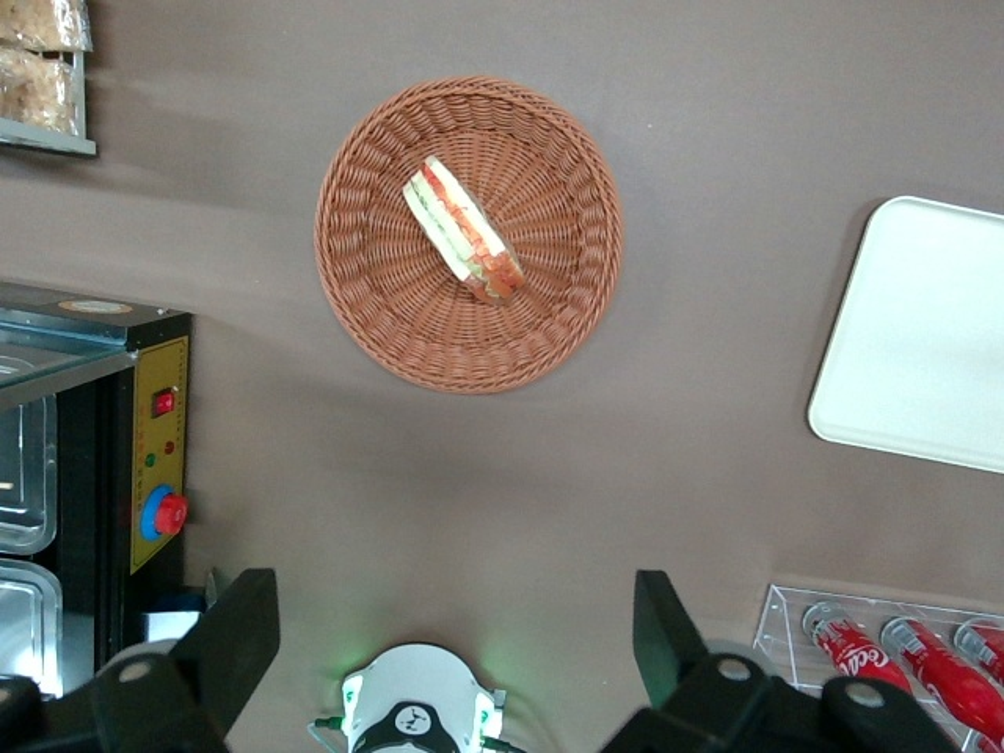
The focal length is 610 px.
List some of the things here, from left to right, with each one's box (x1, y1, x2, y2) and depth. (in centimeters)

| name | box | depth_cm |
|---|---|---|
| packaged bread | [0, 47, 78, 136] | 55.2 |
| clear plastic bin | [0, 395, 56, 555] | 54.4 |
| gray metal rack | [0, 52, 97, 157] | 57.9 |
| brown wicker basket | [315, 77, 623, 394] | 60.1 |
| wrapped sandwich | [403, 155, 526, 304] | 53.9 |
| clear plastic bin | [755, 585, 1004, 751] | 73.3 |
| red soda bottle | [802, 601, 911, 693] | 65.7 |
| white tray | [808, 198, 1004, 472] | 65.7 |
| red soda bottle | [880, 618, 1004, 747] | 62.5 |

